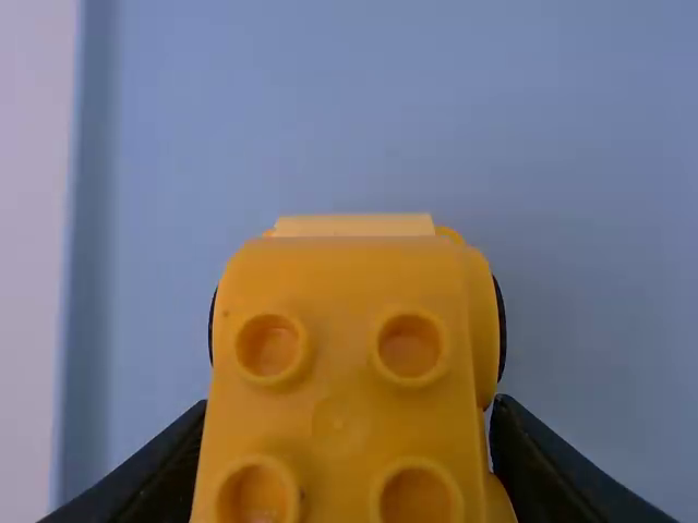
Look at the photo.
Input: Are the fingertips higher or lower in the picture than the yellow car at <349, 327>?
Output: lower
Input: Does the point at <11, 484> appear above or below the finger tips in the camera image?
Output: below
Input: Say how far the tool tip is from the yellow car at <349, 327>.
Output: 4.0 centimetres
